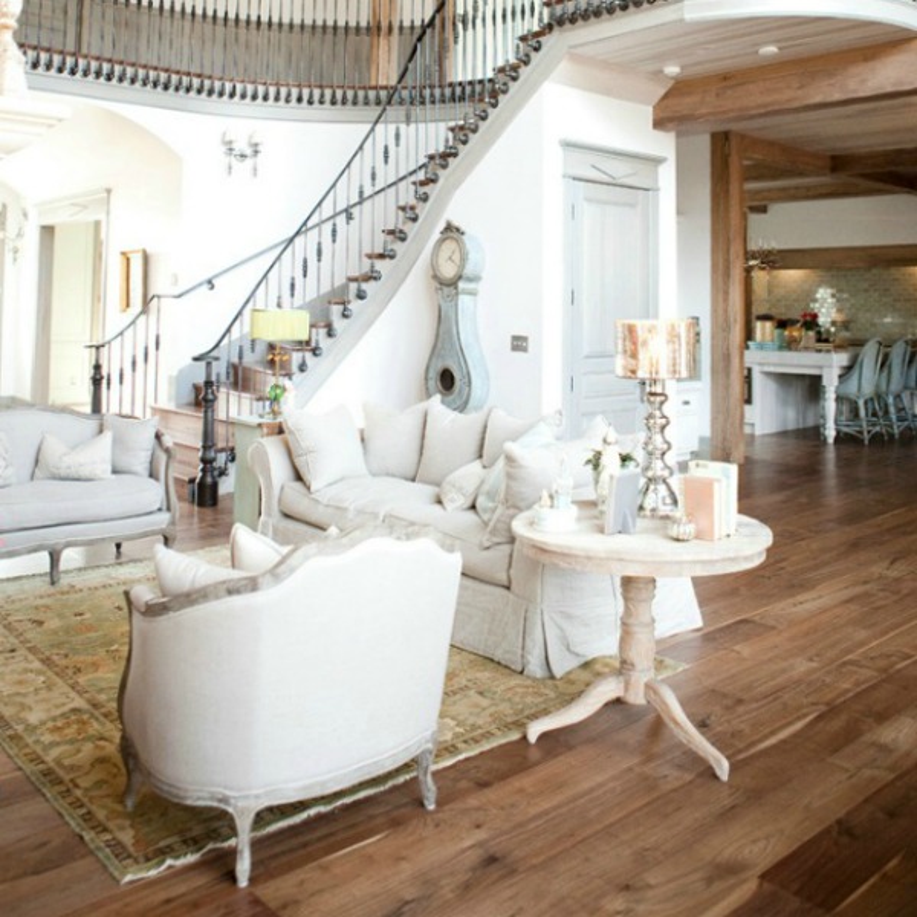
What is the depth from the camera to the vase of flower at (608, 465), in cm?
353.5
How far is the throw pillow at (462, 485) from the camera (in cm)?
478.9
